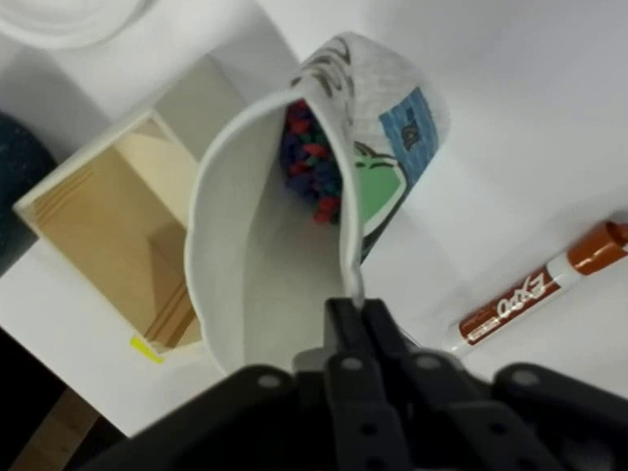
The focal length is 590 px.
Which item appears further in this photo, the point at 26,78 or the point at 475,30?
the point at 26,78

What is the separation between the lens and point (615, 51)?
257 millimetres

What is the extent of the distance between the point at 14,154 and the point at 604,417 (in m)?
0.353

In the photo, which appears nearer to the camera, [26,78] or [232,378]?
[232,378]

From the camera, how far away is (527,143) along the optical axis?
0.952ft

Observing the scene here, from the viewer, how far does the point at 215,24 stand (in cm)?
29.8

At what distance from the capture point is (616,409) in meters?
0.114

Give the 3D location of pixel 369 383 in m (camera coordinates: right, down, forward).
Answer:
(0.011, 0.030, 0.120)

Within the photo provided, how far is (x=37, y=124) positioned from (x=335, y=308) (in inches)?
11.64

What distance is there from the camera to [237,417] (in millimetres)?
105

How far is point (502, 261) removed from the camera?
1.093 ft

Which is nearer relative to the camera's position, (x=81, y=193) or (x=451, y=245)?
(x=451, y=245)

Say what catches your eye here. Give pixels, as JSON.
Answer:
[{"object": "patterned paper cup", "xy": [390, 76]}]

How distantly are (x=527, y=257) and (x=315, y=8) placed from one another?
16.8 centimetres

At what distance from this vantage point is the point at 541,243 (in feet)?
1.048

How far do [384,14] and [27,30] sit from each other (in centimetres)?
19.1

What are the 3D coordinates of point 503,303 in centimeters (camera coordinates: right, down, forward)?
(10.1, 3.7, 32.9)

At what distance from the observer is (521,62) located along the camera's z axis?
27.0 cm
